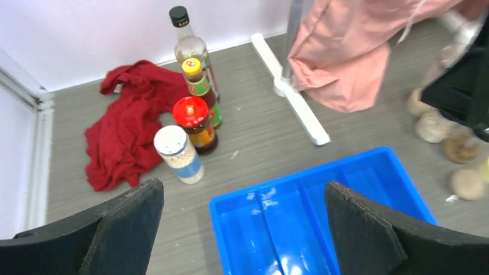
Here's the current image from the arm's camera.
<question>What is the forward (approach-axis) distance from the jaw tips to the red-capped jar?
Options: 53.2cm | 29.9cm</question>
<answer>29.9cm</answer>
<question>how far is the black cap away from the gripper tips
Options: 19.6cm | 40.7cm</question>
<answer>40.7cm</answer>
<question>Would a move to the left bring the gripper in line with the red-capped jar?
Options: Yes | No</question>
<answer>Yes</answer>
